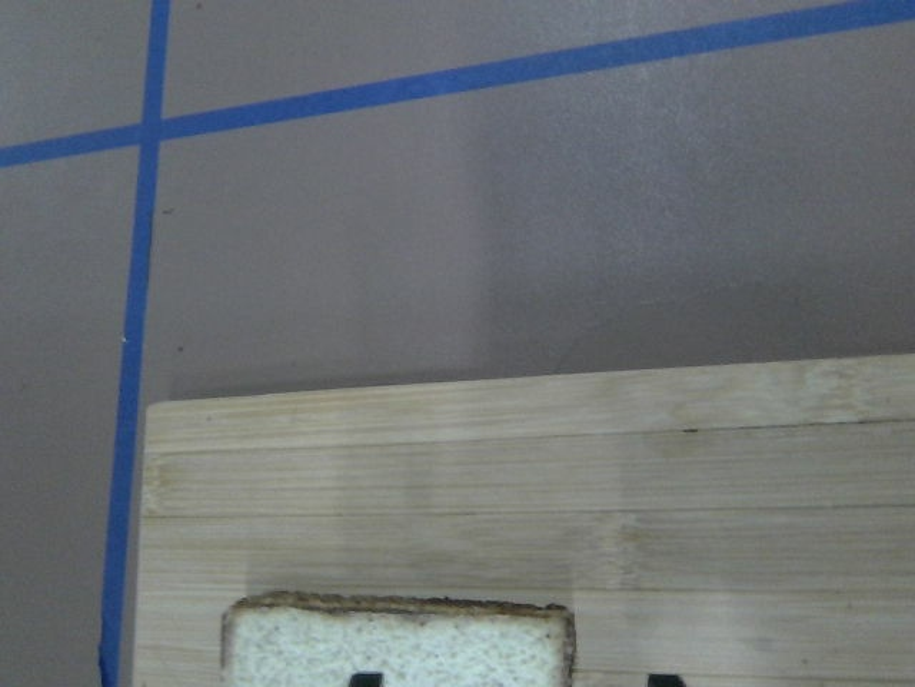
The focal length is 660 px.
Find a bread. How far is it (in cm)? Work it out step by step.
Position in the image: (283, 637)
Edge pixels: (223, 639), (574, 639)
Apparent size = 574 - 223 = 351 px
True size ≈ 11.1 cm
Distance = focal length × true size / apparent size = 660 × 11.1 / 351 = 20.9 cm
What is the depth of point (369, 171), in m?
0.261
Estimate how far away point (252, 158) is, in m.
0.276
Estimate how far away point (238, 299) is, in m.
0.267
